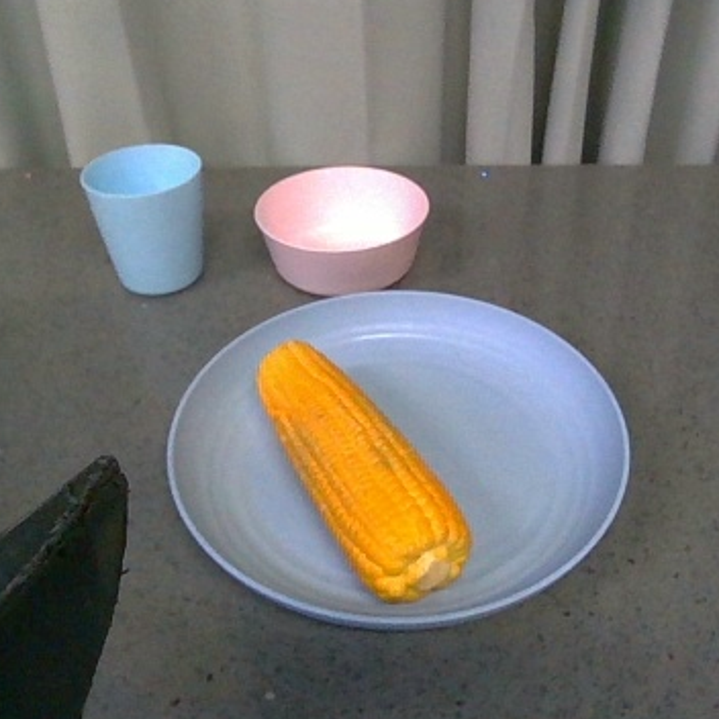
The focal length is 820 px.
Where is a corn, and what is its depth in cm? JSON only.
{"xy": [389, 513], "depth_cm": 33.6}
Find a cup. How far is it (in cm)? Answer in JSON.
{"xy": [144, 252], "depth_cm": 53.1}
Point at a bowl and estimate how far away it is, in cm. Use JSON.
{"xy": [340, 223], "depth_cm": 61.3}
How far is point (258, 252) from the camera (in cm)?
60.4
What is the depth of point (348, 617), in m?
0.314
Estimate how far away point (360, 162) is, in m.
0.718
